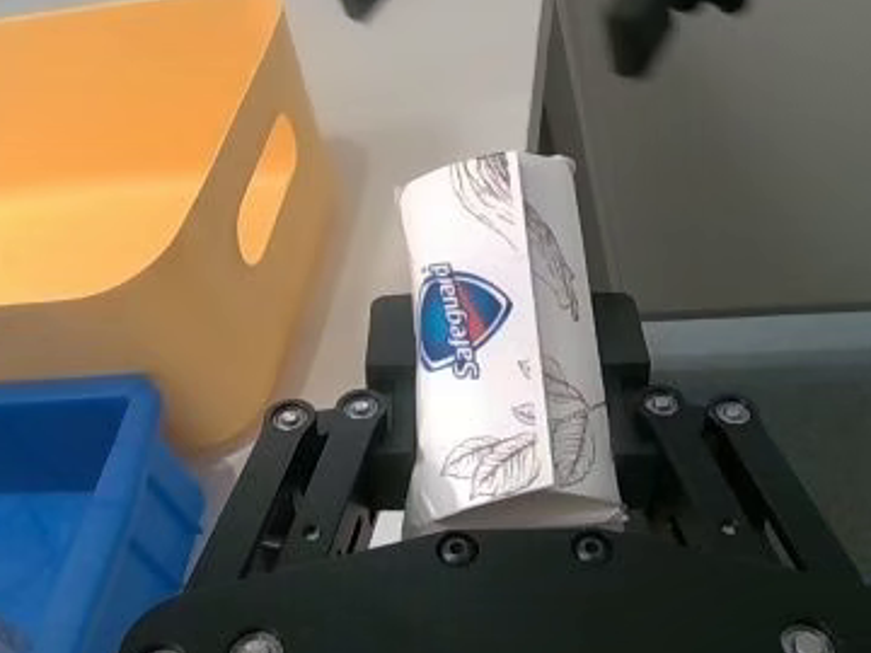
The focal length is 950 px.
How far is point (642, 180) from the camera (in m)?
1.098
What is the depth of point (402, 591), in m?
0.113
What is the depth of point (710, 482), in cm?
14.0
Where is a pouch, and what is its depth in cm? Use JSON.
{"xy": [494, 334], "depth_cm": 14.9}
